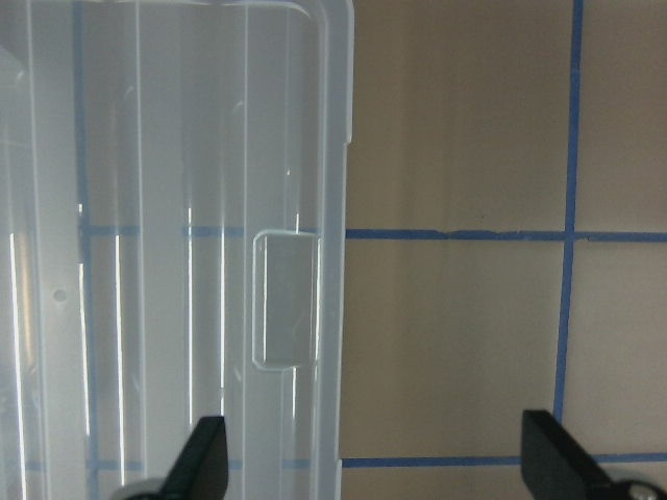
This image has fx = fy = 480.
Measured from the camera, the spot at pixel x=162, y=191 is 18.2 inches away.
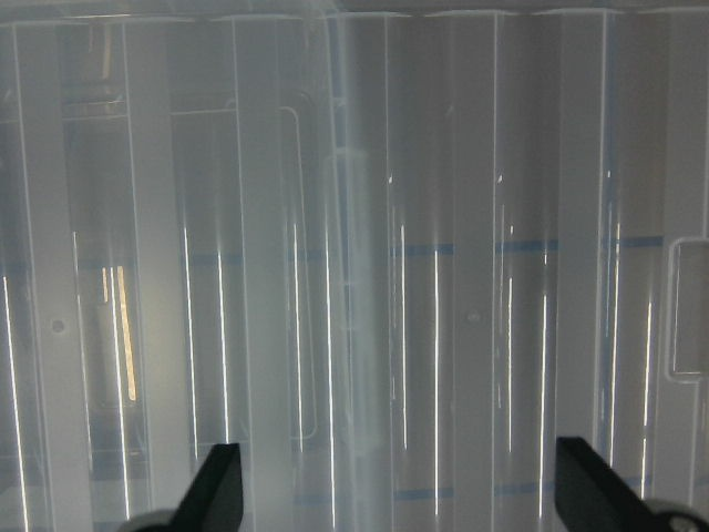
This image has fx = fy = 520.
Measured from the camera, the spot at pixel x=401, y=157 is 18.5 inches away.
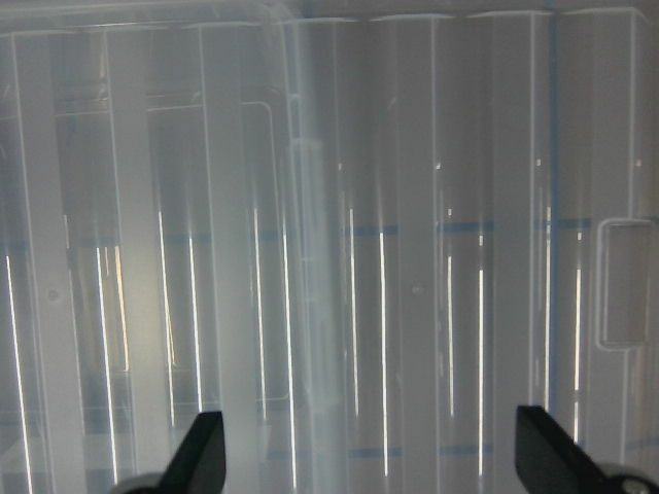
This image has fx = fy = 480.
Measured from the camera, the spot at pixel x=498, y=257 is 12.1 inches away.
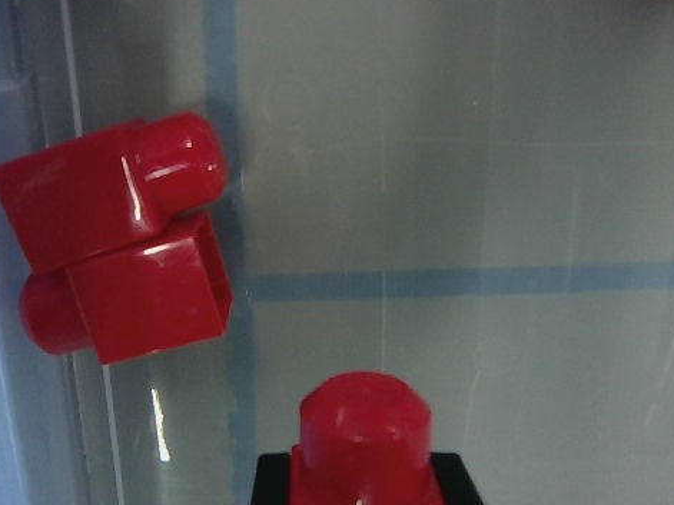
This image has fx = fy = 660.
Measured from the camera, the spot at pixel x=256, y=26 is 7.9 inches away.
